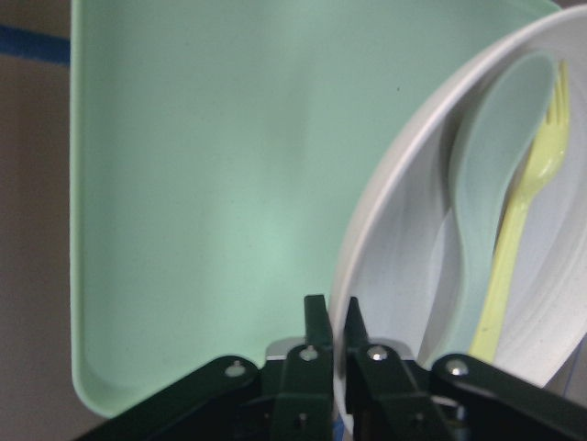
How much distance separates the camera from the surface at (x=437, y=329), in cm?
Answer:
20.4 centimetres
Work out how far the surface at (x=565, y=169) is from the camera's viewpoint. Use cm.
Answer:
21.7 centimetres
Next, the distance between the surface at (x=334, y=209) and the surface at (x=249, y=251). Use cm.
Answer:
6.2 centimetres
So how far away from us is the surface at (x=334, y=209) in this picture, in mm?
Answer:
272 millimetres
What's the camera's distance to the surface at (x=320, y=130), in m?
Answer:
0.253 metres
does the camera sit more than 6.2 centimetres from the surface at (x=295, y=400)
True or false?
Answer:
true
